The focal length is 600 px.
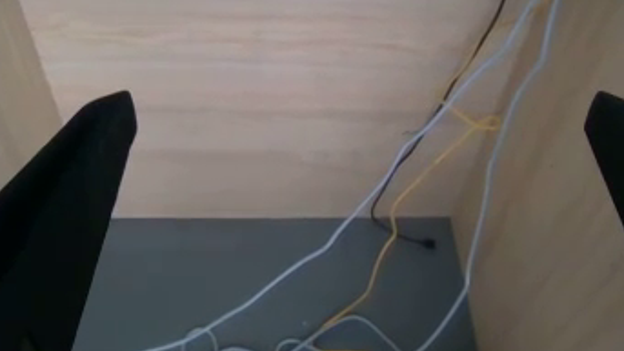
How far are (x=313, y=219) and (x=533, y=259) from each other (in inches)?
18.22

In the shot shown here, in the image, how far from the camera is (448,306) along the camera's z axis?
1.129 meters

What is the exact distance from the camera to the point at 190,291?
112.1 centimetres

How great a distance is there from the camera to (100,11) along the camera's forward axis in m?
0.815

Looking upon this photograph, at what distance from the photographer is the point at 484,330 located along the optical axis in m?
1.065

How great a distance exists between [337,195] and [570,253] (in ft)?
1.567

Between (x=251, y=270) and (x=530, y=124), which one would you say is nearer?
(x=530, y=124)

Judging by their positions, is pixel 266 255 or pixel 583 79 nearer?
pixel 583 79

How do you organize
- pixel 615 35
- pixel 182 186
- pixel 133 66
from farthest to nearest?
pixel 182 186 → pixel 133 66 → pixel 615 35

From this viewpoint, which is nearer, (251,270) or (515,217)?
(515,217)

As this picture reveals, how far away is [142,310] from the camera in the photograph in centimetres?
110.0

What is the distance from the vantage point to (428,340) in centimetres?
109.7

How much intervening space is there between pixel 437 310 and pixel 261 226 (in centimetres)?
37.0

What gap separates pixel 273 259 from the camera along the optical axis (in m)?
1.162

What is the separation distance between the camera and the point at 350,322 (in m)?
1.107

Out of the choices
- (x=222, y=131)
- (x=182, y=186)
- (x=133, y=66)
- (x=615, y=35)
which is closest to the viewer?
(x=615, y=35)

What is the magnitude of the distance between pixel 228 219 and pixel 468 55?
0.573 metres

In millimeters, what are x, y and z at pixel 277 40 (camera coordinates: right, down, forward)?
(-53, -196, 872)

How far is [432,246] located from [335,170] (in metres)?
0.257

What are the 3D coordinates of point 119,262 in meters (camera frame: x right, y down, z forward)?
(-0.364, 0.164, 1.146)

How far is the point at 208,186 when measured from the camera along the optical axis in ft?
3.727

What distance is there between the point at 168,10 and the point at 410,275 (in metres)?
0.658

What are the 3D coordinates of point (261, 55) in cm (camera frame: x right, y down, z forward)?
(-7.9, -17.8, 89.3)
